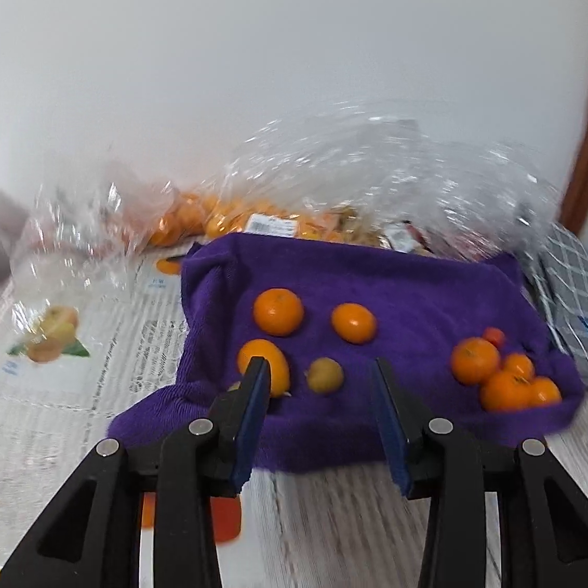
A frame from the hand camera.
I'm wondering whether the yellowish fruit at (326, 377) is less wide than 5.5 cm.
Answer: yes
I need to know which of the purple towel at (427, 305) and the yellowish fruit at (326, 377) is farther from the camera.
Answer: the purple towel
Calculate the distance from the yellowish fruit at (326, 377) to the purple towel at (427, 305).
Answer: 16.2 cm
